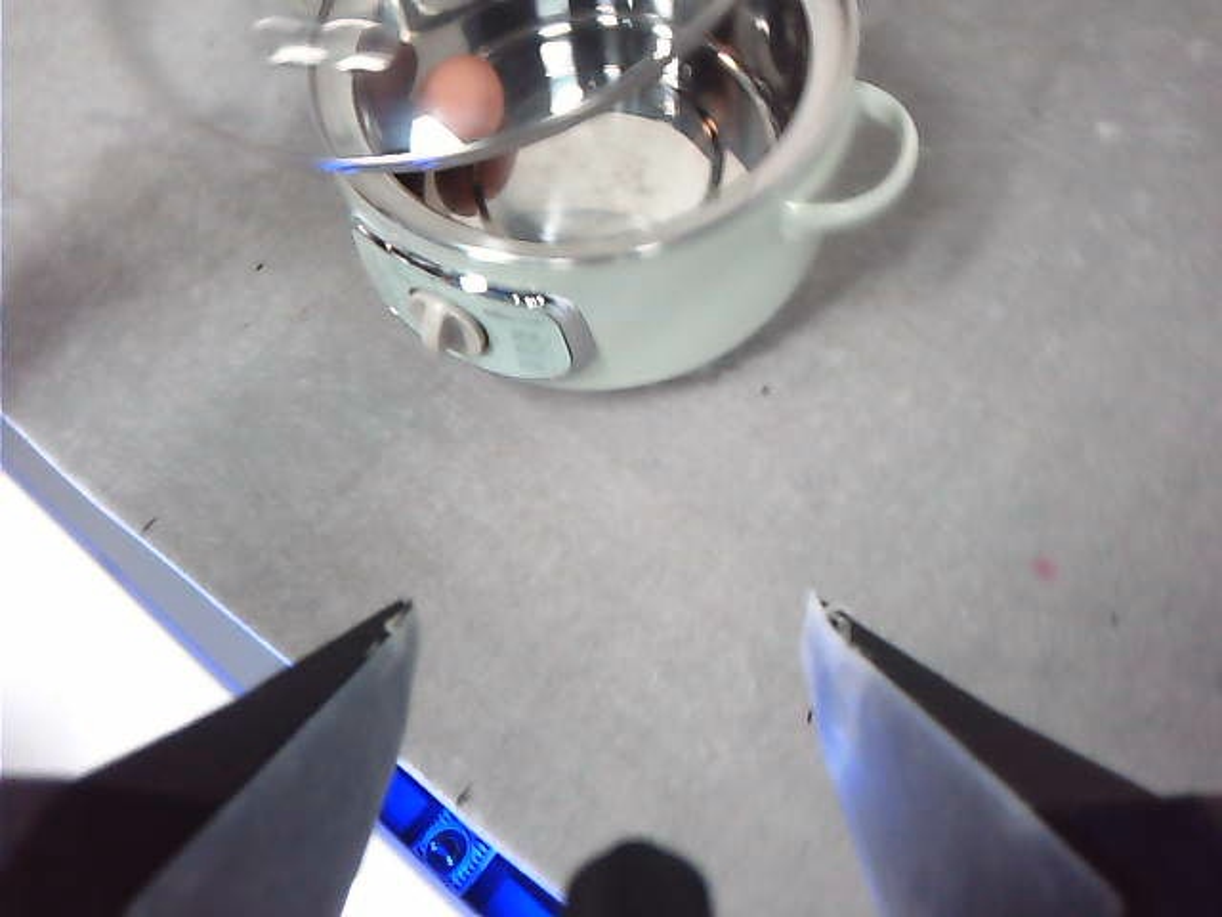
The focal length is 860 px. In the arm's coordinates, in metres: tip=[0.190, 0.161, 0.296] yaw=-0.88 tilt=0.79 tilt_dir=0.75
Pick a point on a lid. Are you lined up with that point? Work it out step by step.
Lid: pixel (417, 85)
Where the gripper would land if lowered vertically: (653, 762)
Error right in the picture ~ -0.112 m
Error up in the picture ~ 0.302 m
Picture right, in the arm's axes = (cos(yaw), sin(yaw)) = (cos(-0.88), sin(-0.88)) = (0.637, -0.771)
Picture up, in the arm's axes = (-sin(yaw), cos(yaw)) = (0.771, 0.637)
Move = error right * picture right + error up * picture up = -0.112 * (0.637, -0.771) + 0.302 * (0.771, 0.637) = (0.161, 0.279) m
New position = tip + move = (0.190, 0.161) + (0.161, 0.279) = (0.351, 0.440) m
Length of the move = sqrt(0.161**2 + 0.279**2) = 0.322 m
Lined up (within 0.02 m)? 0.322 >= 0.02, so no
